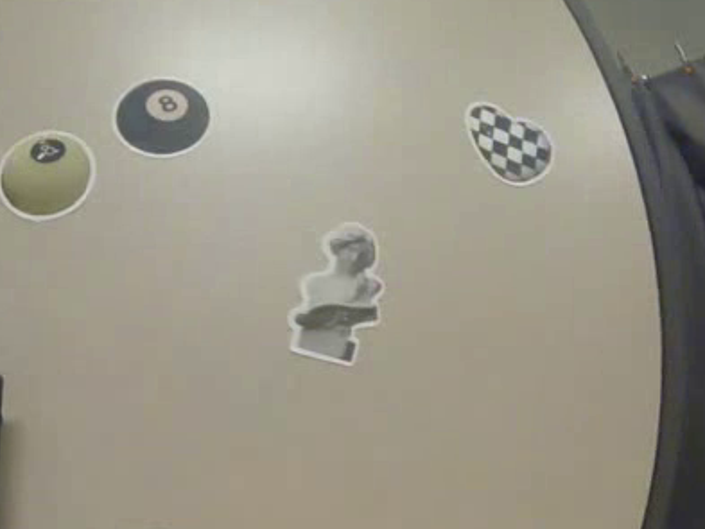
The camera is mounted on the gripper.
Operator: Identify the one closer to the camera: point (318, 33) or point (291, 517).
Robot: Weighing point (318, 33) against point (291, 517) for camera distance, the nearer is point (291, 517).
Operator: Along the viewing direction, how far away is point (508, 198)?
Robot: Point (508, 198) sits 27.2 centimetres from the camera.
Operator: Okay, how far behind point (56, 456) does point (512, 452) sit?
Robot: The range offset of point (512, 452) beyond point (56, 456) is 4.6 centimetres.
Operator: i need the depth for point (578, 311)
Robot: The camera sees point (578, 311) at a depth of 26.5 centimetres.
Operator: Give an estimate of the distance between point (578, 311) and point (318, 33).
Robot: The segment joining point (578, 311) and point (318, 33) has a length of 19.5 centimetres.
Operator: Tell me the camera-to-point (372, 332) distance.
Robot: Along the camera's viewing axis, point (372, 332) is 24.0 centimetres out.
